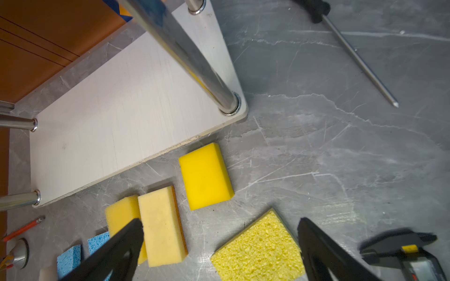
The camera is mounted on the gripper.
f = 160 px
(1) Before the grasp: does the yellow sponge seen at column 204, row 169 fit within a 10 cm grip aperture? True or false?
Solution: true
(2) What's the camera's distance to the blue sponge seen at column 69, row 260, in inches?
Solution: 13.7 in
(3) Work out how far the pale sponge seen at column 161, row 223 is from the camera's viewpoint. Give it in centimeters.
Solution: 27.6 cm
